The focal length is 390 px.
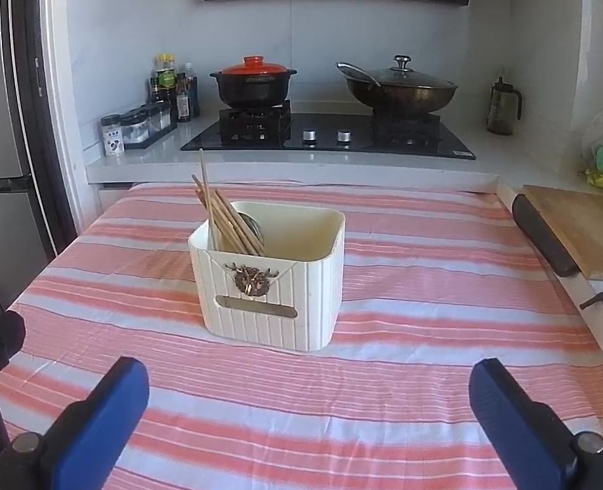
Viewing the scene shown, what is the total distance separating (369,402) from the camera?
1.236ft

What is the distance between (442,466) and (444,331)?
0.628 ft

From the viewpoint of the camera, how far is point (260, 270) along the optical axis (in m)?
0.398

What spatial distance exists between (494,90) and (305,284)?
1.126 m

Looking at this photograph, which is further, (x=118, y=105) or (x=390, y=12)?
(x=390, y=12)

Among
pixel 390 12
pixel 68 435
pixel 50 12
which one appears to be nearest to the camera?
pixel 68 435

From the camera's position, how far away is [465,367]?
407 millimetres

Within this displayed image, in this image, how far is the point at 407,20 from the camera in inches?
45.24

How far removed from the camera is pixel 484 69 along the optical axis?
1184mm

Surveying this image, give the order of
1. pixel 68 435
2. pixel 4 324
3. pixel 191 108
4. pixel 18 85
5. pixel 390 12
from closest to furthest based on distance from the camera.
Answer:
pixel 68 435
pixel 4 324
pixel 18 85
pixel 390 12
pixel 191 108

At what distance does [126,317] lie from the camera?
19.28 inches

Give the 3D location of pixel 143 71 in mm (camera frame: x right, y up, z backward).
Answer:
(-538, 586, -1153)

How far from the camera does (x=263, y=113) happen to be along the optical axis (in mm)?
1081

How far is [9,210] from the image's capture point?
0.942 m

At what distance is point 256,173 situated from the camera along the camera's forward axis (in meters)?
0.871

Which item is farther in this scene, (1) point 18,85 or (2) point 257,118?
(2) point 257,118

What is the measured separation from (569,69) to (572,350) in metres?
0.771

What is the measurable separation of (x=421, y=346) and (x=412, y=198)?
44.2cm

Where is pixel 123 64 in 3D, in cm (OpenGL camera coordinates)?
(-55.3, 55.9, -102.6)

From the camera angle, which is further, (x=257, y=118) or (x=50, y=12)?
(x=257, y=118)

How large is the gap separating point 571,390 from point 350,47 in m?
1.231

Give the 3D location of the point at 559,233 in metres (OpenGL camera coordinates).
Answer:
(0.420, 0.018, -0.535)

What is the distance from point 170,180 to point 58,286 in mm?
429
